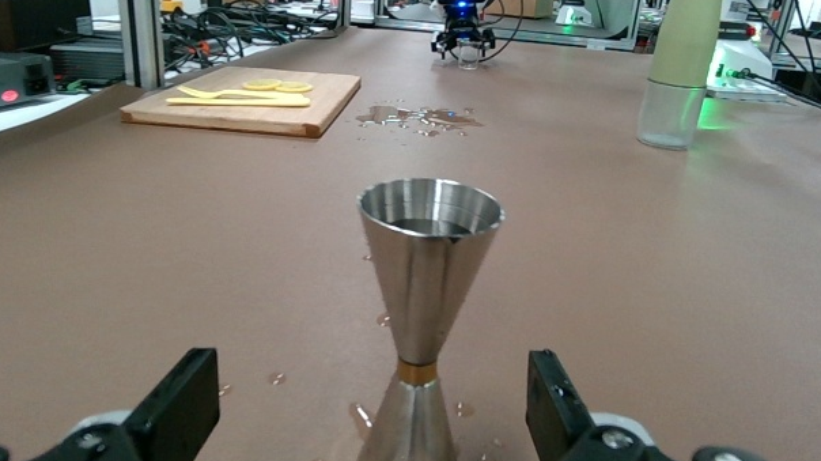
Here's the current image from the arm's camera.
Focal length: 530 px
Operator: Move the jaws to point at the upright steel jigger at pixel (430,317): how far each way?
Robot: Jog 0.017 metres right and 0.011 metres up.
Operator: How far does the hand need to go straight ahead to be even with the upright steel jigger at pixel (430,317)?
Robot: Roughly 0.006 metres.
